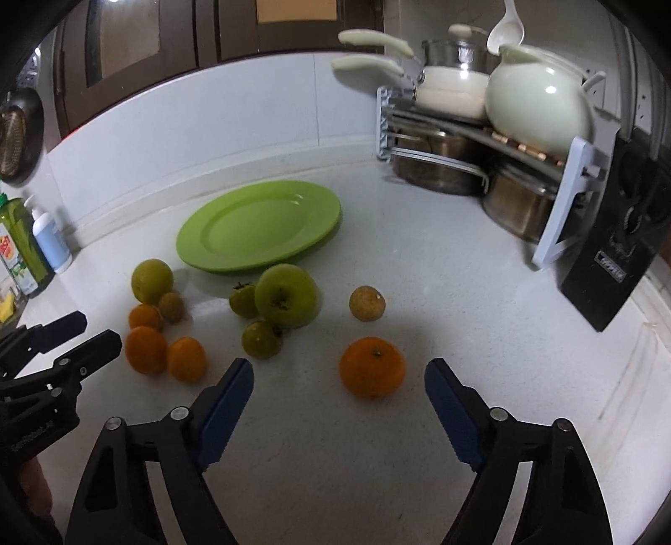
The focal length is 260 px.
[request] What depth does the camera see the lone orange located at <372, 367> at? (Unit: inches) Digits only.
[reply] 5.8
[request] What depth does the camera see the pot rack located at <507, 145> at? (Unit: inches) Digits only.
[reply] 8.6
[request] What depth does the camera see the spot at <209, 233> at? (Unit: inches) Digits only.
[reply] 12.3
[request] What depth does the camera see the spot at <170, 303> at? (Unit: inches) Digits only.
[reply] 8.1
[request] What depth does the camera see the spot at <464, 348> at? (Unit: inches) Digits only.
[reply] 7.4
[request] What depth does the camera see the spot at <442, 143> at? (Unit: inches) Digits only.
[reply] 12.9
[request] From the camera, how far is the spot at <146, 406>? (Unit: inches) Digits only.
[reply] 5.9
